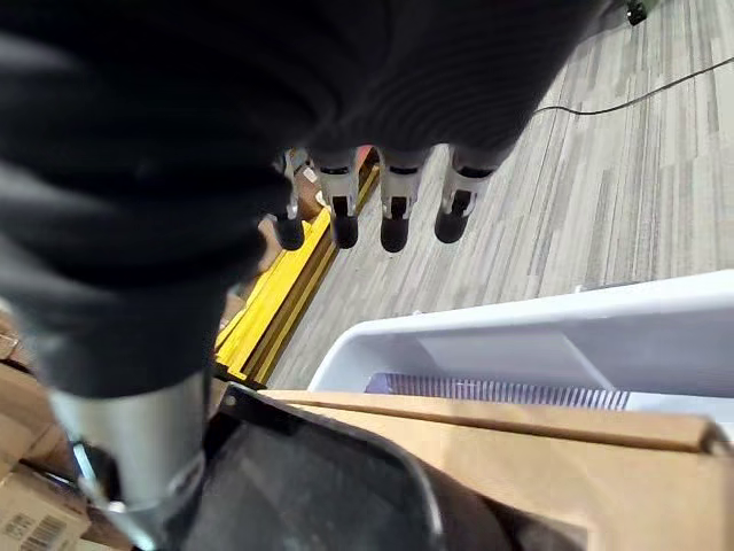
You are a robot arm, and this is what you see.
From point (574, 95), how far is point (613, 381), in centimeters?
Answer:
Estimated: 124.4 cm.
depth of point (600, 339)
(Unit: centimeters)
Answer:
About 18.8 cm from the camera.
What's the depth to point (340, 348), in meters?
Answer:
About 0.389 m.
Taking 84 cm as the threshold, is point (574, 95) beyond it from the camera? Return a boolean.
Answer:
True
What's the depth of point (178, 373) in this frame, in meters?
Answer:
I'd estimate 0.071 m.
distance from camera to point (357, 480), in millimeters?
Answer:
Roughly 121 mm from the viewpoint.
